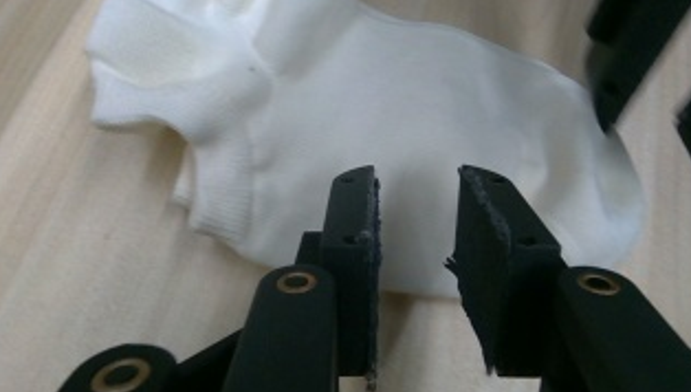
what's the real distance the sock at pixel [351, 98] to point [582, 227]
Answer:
Close to 0.065 m.
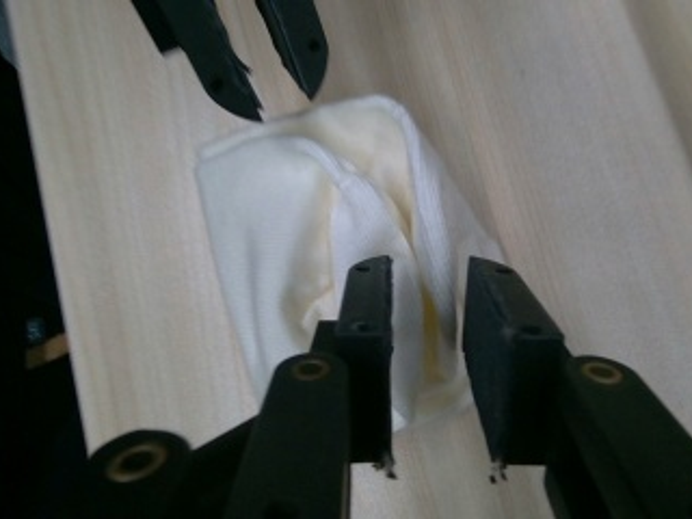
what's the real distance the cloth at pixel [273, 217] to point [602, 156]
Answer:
Close to 0.105 m.
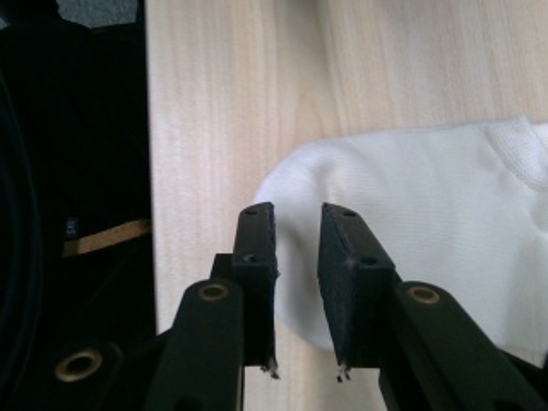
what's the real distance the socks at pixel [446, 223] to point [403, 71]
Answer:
Close to 0.068 m.
